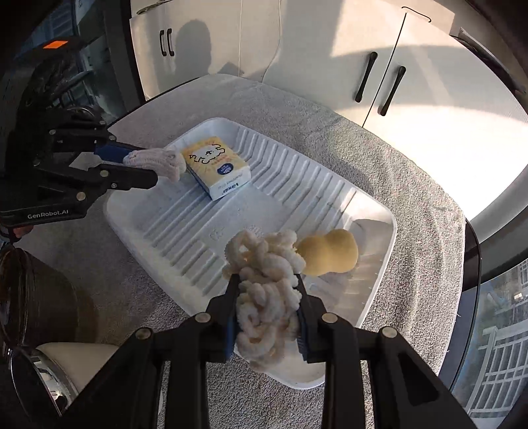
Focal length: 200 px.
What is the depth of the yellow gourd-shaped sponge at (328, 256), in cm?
17.4
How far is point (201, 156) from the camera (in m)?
0.21
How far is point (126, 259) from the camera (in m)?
0.18
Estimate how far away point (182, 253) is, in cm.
18.5
